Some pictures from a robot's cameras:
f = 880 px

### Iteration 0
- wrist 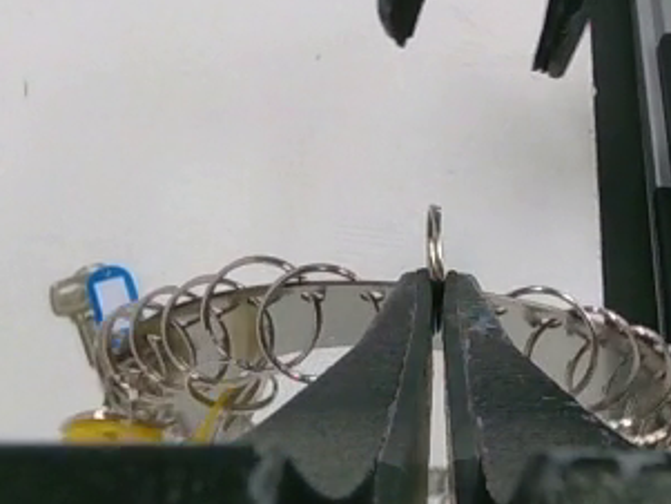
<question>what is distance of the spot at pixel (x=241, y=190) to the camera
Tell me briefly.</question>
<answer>Estimated at 19.7 in.</answer>

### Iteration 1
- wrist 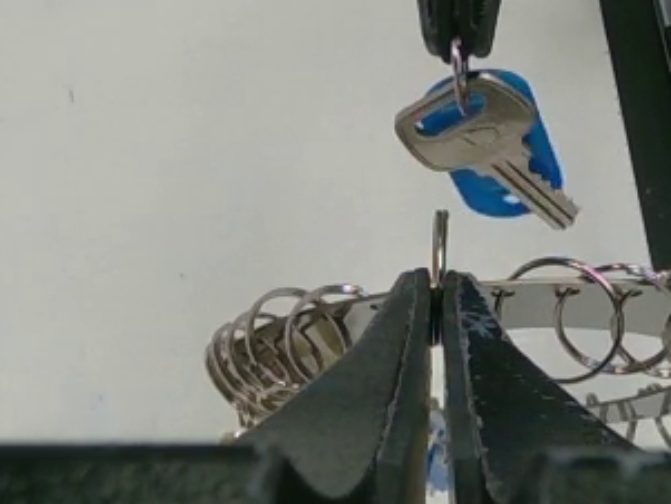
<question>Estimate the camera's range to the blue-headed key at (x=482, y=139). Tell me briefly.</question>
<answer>Estimated at 6.4 in.</answer>
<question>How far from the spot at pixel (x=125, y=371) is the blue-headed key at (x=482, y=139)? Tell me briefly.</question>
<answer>roughly 14.3 in</answer>

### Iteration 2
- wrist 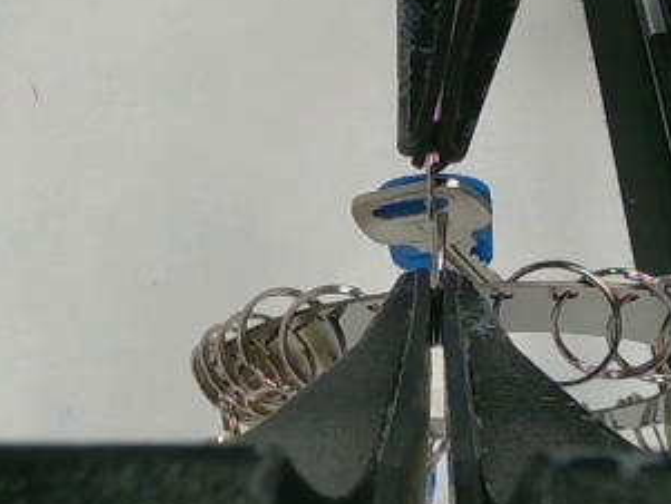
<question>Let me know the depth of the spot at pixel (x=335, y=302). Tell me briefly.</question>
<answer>Close to 6.7 in.</answer>
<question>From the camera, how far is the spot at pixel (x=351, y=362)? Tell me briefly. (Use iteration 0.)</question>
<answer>About 4.1 in.</answer>

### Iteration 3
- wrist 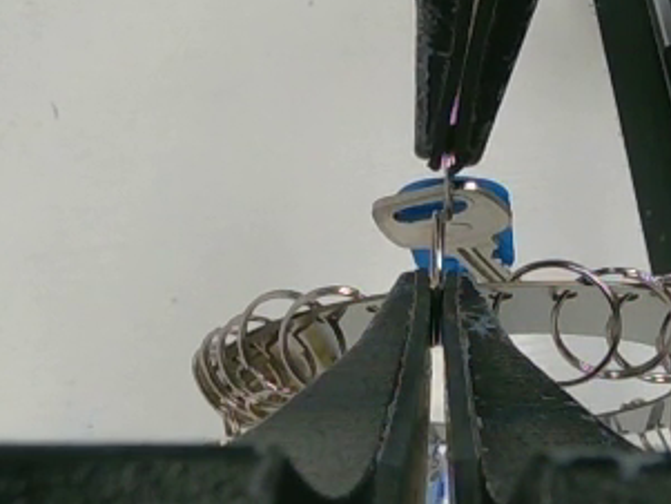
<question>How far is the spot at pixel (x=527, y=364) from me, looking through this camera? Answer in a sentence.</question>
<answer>It's about 4.0 in away.</answer>
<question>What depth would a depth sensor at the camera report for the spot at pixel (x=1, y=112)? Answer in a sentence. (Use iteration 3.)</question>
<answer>I'd estimate 22.5 in.</answer>
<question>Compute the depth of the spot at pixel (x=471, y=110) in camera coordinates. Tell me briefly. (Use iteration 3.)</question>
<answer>About 5.6 in.</answer>
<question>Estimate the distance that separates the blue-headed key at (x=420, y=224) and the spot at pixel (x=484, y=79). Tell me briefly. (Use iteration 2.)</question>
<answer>Just about 1.3 in.</answer>
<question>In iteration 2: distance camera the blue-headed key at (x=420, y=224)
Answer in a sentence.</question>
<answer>It's roughly 6.3 in from the lens.</answer>
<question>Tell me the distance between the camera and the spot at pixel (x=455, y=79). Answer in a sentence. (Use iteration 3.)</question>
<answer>The spot at pixel (x=455, y=79) sits about 5.5 in away.</answer>
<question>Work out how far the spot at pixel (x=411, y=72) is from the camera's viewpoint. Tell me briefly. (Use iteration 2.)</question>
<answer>Somewhere near 5.4 in.</answer>
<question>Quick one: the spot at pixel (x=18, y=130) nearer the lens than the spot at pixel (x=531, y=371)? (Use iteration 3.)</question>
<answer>no</answer>
